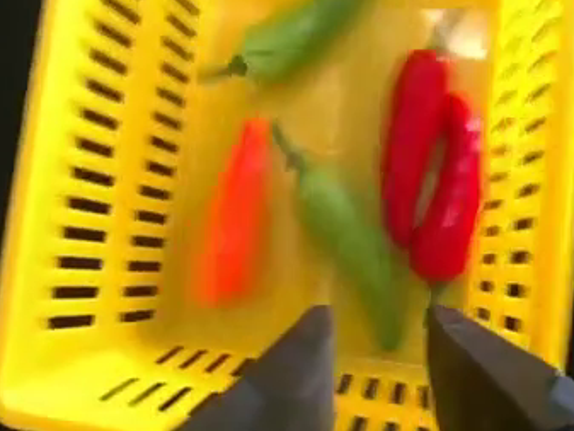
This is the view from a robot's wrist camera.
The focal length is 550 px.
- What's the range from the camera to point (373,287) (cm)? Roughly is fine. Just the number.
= 15
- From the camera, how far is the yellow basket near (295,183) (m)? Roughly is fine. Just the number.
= 0.16
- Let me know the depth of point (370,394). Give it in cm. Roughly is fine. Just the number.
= 14
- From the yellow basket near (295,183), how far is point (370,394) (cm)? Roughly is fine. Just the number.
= 6
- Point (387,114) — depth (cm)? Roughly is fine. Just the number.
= 16
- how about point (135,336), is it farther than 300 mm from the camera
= no
